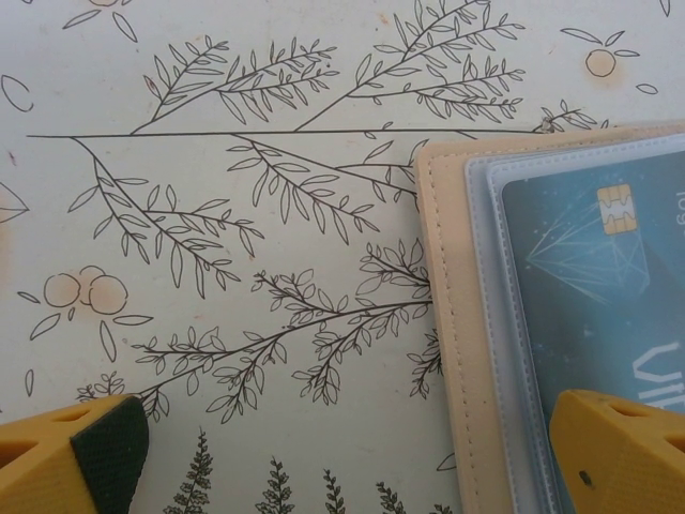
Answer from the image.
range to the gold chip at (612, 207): 97 mm
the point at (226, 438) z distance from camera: 98 mm
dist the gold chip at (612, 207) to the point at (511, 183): 24 mm
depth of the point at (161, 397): 98 mm
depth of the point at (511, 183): 98 mm
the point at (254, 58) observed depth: 108 mm
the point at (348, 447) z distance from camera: 100 mm
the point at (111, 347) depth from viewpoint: 98 mm
